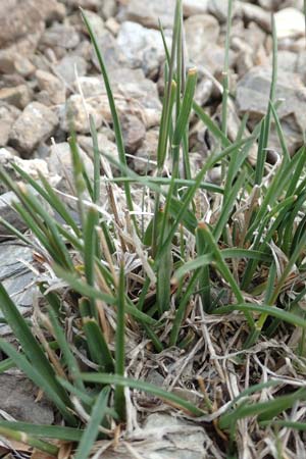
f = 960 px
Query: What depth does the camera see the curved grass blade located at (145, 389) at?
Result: 30.0 cm
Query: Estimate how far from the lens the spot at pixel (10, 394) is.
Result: 34.3 cm
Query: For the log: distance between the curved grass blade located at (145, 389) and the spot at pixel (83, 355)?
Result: 4.2 cm
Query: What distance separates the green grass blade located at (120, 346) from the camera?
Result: 30.1 cm
